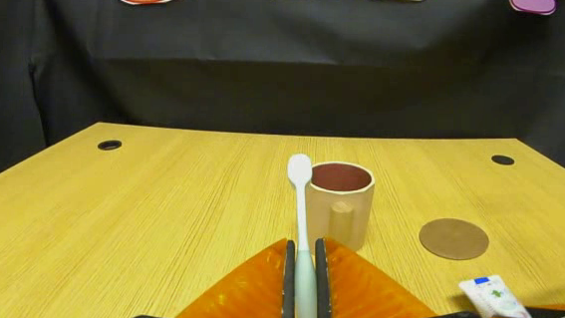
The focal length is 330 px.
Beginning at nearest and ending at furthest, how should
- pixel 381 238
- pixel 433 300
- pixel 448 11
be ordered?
1. pixel 433 300
2. pixel 381 238
3. pixel 448 11

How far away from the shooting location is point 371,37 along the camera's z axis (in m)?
0.585

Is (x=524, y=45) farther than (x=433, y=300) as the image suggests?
Yes

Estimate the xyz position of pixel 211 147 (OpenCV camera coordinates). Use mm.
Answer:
(-141, -24, 623)

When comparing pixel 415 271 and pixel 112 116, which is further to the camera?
pixel 112 116

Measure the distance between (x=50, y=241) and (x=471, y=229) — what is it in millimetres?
517

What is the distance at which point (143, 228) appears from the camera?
359 millimetres

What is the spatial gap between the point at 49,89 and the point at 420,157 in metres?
0.948

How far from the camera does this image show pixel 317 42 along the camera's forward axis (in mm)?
606

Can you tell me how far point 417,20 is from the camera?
1.844 ft

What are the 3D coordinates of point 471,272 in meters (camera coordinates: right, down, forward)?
(0.193, 0.145, 0.274)

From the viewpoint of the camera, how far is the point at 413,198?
43.0 cm

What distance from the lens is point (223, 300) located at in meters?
0.101

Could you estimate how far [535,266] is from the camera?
0.837 ft

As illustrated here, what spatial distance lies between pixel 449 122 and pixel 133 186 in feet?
2.186

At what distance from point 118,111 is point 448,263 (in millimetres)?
794

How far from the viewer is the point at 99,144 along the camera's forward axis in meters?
0.612

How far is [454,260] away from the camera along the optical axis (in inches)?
11.71

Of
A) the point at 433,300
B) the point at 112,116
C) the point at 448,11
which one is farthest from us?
the point at 112,116

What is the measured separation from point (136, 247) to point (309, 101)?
48.9 cm

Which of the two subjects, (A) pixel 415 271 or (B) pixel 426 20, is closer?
(A) pixel 415 271

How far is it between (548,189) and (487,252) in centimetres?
24.2

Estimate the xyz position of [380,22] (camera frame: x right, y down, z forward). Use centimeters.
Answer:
(19.9, -31.3, 57.2)
